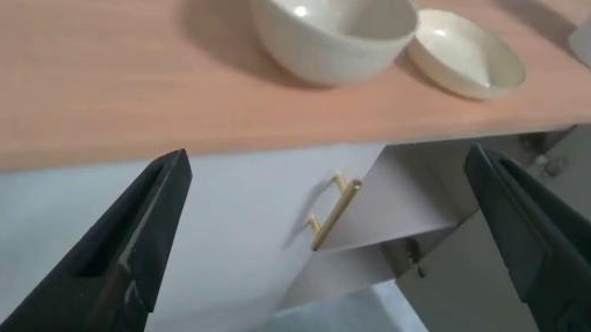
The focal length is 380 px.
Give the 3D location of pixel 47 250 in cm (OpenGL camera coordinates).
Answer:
(-21.0, -7.1, -31.8)

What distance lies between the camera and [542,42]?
570mm

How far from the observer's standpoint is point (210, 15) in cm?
36.0

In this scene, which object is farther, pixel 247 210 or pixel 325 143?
pixel 247 210

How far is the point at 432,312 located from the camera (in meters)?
0.862

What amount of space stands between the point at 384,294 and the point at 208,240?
78.8 centimetres

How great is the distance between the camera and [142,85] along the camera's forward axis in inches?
10.66

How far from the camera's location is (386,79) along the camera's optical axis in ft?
1.202

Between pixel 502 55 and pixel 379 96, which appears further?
pixel 502 55

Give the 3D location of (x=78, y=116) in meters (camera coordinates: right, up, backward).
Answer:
(-0.135, 0.030, -0.237)

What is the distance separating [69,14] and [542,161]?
0.638 m

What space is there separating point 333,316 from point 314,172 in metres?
0.738

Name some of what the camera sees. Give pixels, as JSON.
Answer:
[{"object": "bowl", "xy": [331, 21]}]

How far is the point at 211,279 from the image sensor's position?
0.507 m

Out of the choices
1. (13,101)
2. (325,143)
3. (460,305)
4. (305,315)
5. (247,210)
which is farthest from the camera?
(305,315)

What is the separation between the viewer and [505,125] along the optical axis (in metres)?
0.389

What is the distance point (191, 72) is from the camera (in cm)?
29.5

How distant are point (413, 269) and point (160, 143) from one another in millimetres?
781
